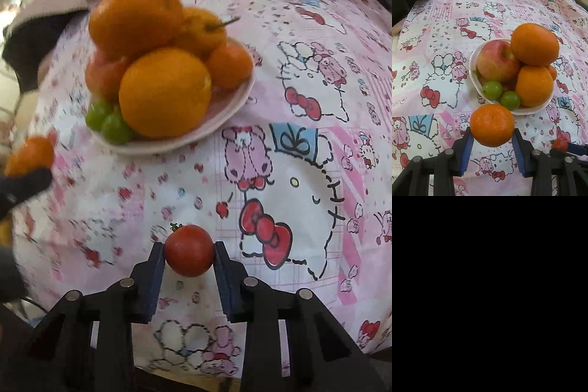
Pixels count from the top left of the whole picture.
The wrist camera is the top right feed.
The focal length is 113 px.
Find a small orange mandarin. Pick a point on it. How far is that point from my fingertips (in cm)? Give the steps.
Where the fingertips would meet: pixel (492, 131), depth ≈ 13.1 cm
Small orange mandarin: pixel (492, 125), depth ≈ 9.8 cm
Forward = object depth - fingertip depth = 9.8 - 13.1 = -3.3 cm
Right of the fingertips ≈ 0.1 cm
Down from the fingertips ≈ -1.4 cm
Total distance = √(forward² + right² + down²) = √((-3.3)² + 0.1² + (-1.4)²) = 3.6 cm
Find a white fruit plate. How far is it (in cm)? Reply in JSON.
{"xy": [530, 110], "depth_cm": 20.3}
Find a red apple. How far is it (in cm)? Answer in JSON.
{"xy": [497, 62], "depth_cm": 17.2}
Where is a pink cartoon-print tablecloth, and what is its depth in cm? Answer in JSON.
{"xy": [433, 87], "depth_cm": 19.0}
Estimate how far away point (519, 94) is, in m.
0.186
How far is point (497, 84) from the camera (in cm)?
18.6
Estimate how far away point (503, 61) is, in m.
0.176
